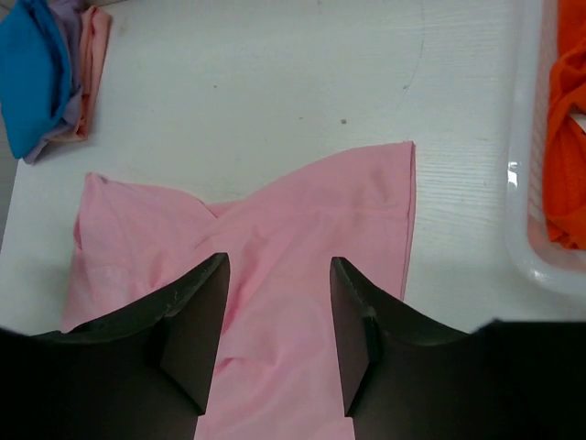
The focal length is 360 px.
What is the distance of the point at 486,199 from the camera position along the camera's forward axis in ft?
1.085

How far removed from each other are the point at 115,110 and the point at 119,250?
9.63 inches

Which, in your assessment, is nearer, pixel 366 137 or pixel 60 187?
pixel 366 137

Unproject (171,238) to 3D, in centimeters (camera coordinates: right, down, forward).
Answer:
(-17.4, 1.9, 51.2)

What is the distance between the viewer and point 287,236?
42.4 centimetres

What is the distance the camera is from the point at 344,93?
1.355ft

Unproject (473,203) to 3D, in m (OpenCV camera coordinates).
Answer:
(0.170, -0.020, 0.335)

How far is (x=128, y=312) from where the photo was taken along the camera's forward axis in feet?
0.292

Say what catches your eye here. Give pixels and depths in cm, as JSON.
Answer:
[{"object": "orange t-shirt", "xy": [563, 137], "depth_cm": 26.6}, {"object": "pink shirt", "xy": [303, 220], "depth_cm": 41.7}]

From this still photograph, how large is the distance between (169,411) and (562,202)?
279mm

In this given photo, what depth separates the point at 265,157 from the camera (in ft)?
1.485

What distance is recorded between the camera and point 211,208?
48.4cm

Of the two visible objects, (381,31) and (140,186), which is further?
(140,186)

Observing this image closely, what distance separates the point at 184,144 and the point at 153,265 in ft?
0.598

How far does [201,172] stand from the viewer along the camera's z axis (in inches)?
19.70

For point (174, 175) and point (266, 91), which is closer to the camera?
point (266, 91)

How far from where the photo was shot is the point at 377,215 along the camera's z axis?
37.7 cm

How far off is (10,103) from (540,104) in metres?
0.775
